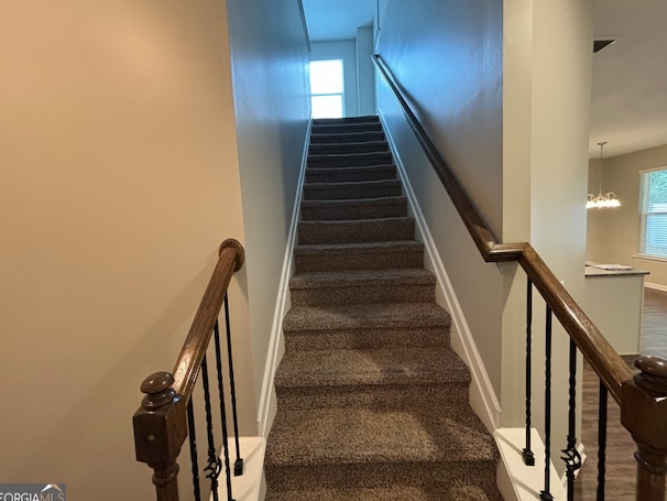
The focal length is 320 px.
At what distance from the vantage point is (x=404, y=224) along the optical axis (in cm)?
244

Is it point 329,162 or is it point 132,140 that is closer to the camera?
point 132,140

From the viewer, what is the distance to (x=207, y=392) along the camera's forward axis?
1.05m

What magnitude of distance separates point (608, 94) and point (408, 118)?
233cm

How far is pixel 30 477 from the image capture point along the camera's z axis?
4.61 feet

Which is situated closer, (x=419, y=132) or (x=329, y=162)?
(x=419, y=132)

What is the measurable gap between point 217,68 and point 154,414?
3.80 ft

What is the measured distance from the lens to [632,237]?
20.1 ft

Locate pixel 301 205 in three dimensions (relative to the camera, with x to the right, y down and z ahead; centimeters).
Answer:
(-27, -38, 265)

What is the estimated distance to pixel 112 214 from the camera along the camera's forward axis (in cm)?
129

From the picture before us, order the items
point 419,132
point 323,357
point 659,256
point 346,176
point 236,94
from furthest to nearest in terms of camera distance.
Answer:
point 659,256
point 346,176
point 419,132
point 323,357
point 236,94

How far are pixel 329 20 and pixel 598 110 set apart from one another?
14.0ft

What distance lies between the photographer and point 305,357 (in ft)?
5.62

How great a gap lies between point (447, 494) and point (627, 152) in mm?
7697

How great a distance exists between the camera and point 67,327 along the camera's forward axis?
1344mm

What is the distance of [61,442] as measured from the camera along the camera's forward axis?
54.7 inches

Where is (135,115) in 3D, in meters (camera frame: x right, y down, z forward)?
(-0.76, -0.53, 1.25)

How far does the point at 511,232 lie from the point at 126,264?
61.0 inches

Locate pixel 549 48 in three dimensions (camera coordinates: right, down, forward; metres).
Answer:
(0.92, -0.85, 1.33)

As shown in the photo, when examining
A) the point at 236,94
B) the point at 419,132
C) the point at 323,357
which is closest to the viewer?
the point at 236,94

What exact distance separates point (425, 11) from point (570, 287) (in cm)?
193

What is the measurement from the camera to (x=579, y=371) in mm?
1635

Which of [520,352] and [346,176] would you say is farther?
[346,176]
